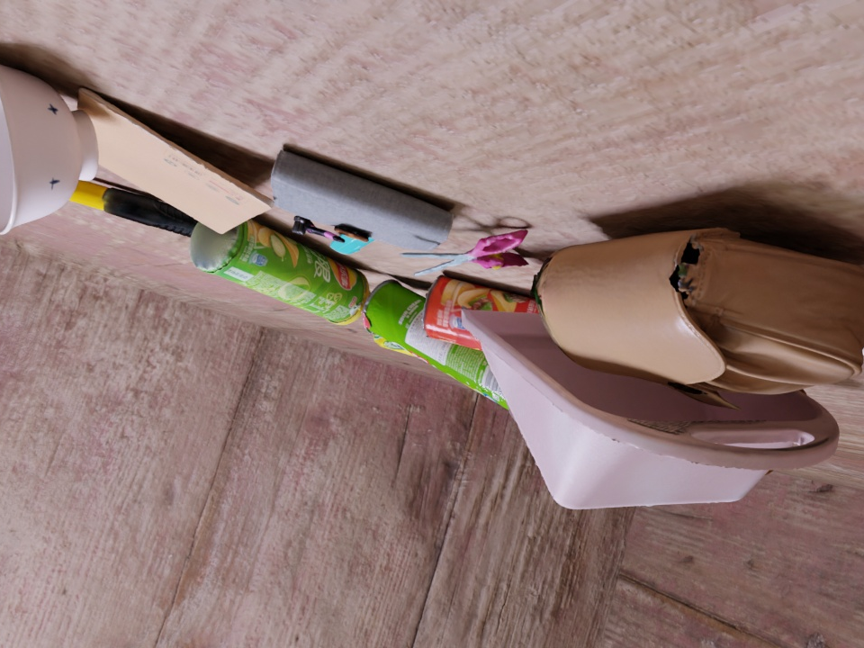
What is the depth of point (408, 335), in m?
0.913
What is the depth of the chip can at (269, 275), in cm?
90.9
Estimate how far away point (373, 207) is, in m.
0.609
